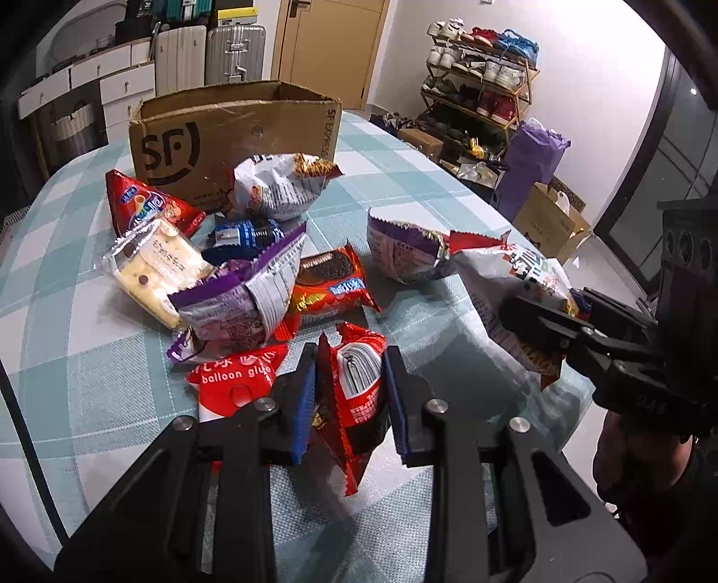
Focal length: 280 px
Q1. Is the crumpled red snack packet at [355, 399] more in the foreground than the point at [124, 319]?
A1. yes

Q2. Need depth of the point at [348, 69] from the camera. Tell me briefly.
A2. It's 1941 mm away.

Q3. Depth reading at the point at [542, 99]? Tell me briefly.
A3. Looks like 1065 mm.

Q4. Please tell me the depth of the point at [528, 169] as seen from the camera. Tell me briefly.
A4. About 1106 mm.

